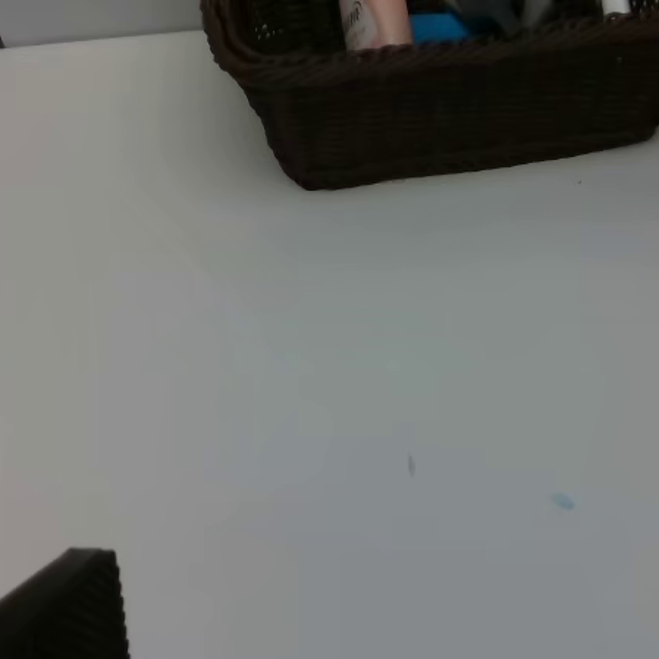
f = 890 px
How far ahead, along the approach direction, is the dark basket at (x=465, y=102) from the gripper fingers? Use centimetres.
~41.4 centimetres

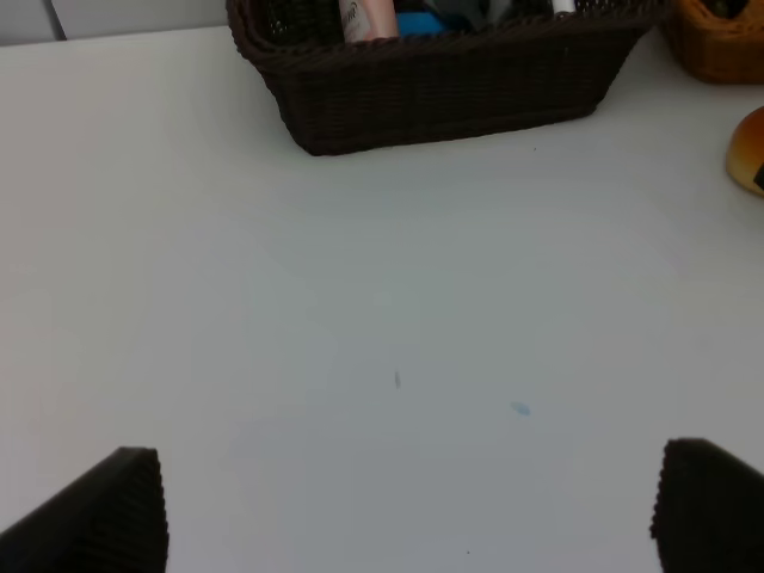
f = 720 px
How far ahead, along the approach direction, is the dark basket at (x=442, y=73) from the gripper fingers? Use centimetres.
~40.8 centimetres

